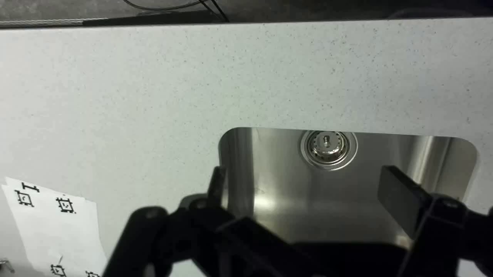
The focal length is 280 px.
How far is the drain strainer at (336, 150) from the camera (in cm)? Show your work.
Physical size: about 11.5 cm
Edges: (301, 150), (356, 150)
Size in pixels = 356 - 301 = 55 px
Depth = focal length * physical size / size in pixels = 280 * 11.5 / 55 = 58.5 cm
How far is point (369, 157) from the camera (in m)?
0.599
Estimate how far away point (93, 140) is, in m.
0.513
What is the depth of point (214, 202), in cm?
12.0
